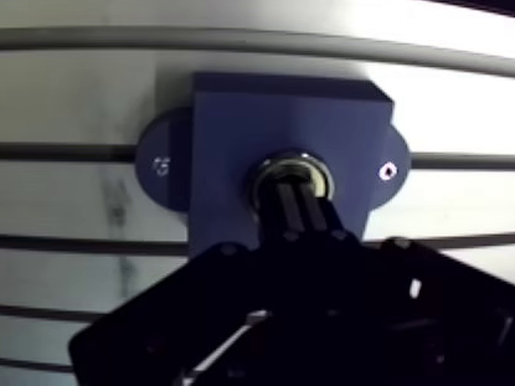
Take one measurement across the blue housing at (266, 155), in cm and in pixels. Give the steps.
True span ≈ 11.5 cm
Edges: (135, 172), (404, 139)
Apparent span = √((404 − 135)² + (172 − 139)²) = 271 px
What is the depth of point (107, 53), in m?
0.180
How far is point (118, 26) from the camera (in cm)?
18.2
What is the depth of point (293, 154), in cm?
17.4
